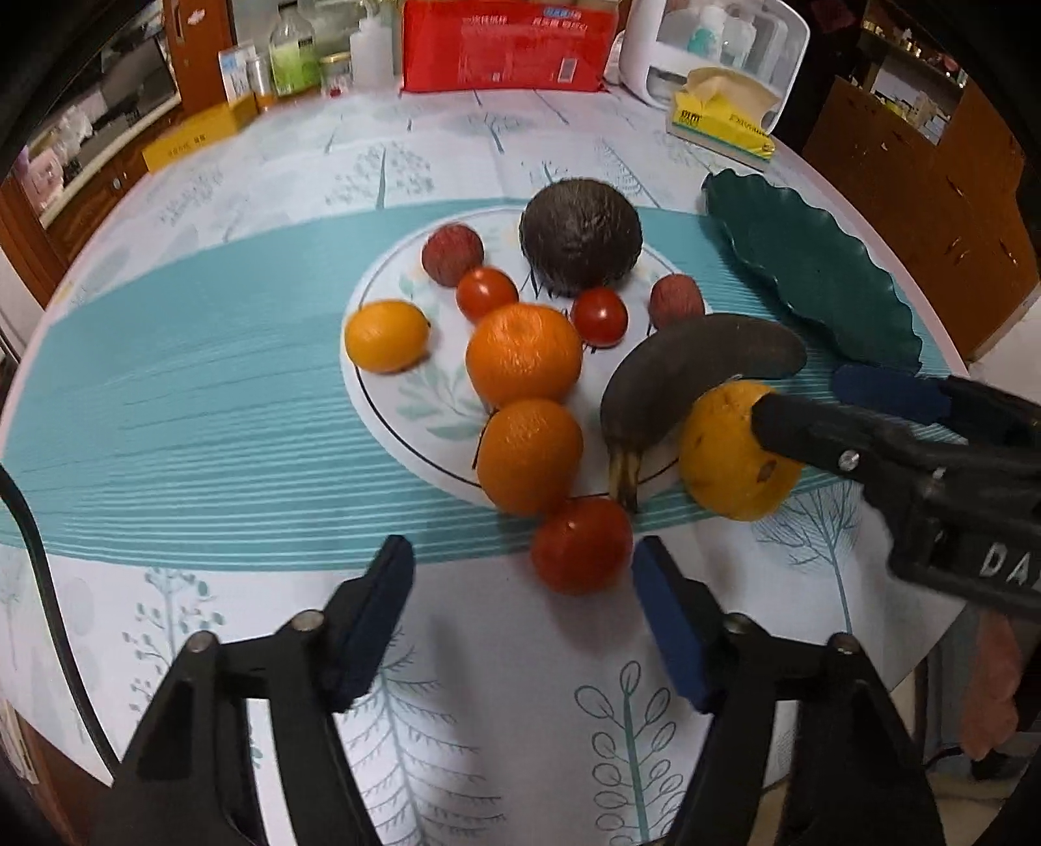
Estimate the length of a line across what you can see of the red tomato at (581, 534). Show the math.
True span ≈ 3.2 cm
Edges: (581, 496), (581, 595)
Apparent span = 595 - 496 = 99 px
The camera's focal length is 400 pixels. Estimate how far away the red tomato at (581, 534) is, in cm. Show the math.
Distance = focal length · true span / apparent span = 400 · 3.2 / 99 = 12.9 cm
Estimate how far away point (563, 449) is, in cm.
12.9
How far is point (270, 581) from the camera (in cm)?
12.8
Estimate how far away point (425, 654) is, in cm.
12.5
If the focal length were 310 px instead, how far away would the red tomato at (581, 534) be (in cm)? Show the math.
Distance = focal length · true span / apparent span = 310 · 3.2 / 99 = 10.0 cm
